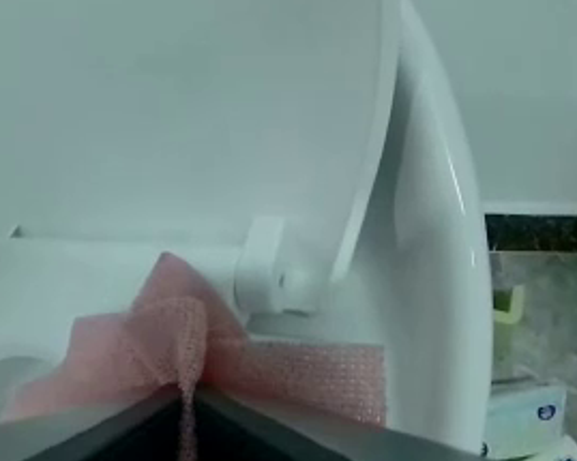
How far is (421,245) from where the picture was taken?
0.362 feet

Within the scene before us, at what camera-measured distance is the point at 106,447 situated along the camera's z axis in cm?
5.8

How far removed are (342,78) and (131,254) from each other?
0.14 m

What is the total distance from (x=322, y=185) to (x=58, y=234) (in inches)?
7.92

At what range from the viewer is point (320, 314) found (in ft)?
0.46

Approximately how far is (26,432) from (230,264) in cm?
9.7

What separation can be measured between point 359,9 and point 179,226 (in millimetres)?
127

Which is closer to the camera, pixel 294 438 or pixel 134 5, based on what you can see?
pixel 294 438

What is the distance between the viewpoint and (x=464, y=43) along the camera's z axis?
1.301 feet

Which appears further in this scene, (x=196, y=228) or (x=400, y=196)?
(x=196, y=228)

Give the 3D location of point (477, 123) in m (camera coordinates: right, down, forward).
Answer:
(0.278, -0.149, 0.457)

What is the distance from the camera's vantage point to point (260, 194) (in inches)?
5.40

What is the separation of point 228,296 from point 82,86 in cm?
12.8

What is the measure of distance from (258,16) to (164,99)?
0.06 m

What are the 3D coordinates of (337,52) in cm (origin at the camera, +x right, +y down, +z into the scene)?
(1.7, -5.2, 9.2)

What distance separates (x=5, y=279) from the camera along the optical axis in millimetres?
189

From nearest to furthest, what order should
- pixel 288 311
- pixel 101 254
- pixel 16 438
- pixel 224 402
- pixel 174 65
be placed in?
pixel 16 438 < pixel 224 402 < pixel 174 65 < pixel 288 311 < pixel 101 254

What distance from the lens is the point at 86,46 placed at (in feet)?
0.39

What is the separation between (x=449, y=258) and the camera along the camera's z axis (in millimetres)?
99

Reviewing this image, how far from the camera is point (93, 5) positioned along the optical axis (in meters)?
0.11

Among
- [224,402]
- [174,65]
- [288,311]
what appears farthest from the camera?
[288,311]

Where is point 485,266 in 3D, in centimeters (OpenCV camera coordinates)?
(6.1, 1.1, 9.9)

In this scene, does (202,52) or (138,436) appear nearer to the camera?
(138,436)
